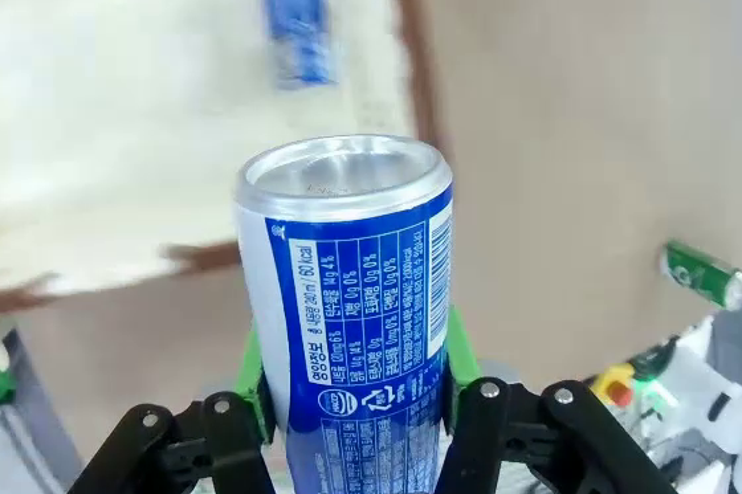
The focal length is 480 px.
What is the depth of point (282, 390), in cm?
11.3
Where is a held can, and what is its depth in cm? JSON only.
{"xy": [349, 311], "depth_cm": 9.8}
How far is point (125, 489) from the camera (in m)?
0.083
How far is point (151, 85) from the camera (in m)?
0.399
